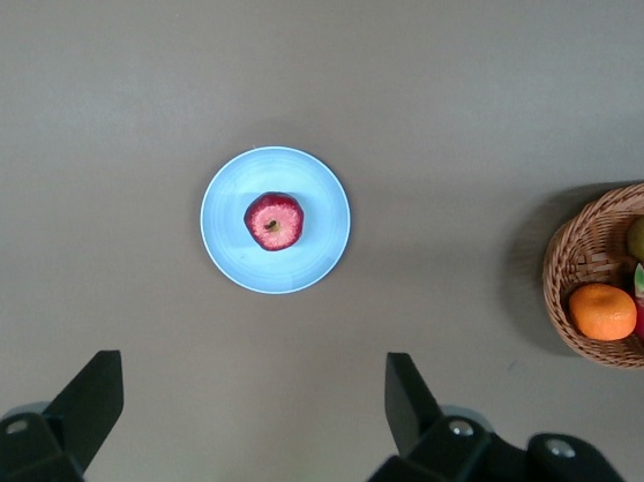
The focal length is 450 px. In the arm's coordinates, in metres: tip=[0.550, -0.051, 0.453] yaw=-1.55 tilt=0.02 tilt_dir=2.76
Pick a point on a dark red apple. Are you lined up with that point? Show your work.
Dark red apple: pixel (274, 220)
Spot straight below the gripper: (276, 228)
Offset right in the image ≈ -0.003 m
Offset up in the image ≈ 0.009 m
Image right, in the arm's axes = (cos(yaw), sin(yaw)) = (cos(-1.55), sin(-1.55)) = (0.021, -1.000)
Image up, in the arm's axes = (-sin(yaw), cos(yaw)) = (1.000, 0.021)
Move = offset right × image right + offset up × image up = -0.003 × (0.021, -1.000) + 0.009 × (1.000, 0.021) = (0.009, 0.003) m
Target = tip + move = (0.550, -0.051) + (0.009, 0.003) = (0.559, -0.048) m
Length of the move = √(0.009² + 0.003²) = 0.009 m
Lined up (within 0.02 m)? 0.009 < 0.02, so yes
